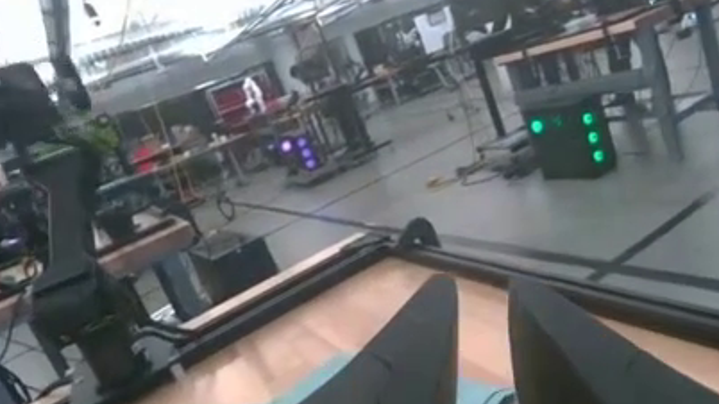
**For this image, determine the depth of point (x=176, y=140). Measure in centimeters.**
roughly 503.3 centimeters

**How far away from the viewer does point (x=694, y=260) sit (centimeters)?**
roughly 208.1 centimeters

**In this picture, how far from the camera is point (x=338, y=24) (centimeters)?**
roughly 509.3 centimeters

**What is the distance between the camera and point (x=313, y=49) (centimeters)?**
roughly 512.9 centimeters

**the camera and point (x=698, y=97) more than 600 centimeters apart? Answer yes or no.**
no

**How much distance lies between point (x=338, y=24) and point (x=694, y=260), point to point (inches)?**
roughly 148.9 inches

